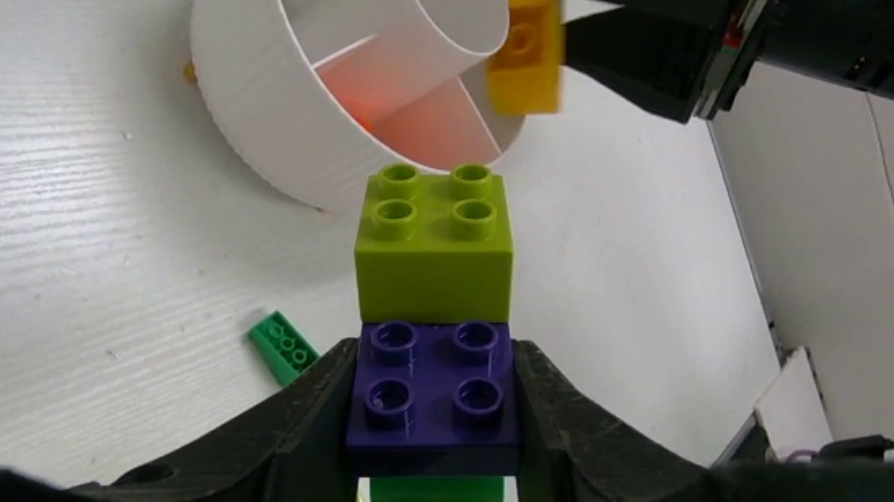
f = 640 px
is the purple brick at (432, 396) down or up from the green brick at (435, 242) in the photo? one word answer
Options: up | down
down
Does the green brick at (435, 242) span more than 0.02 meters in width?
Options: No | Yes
Yes
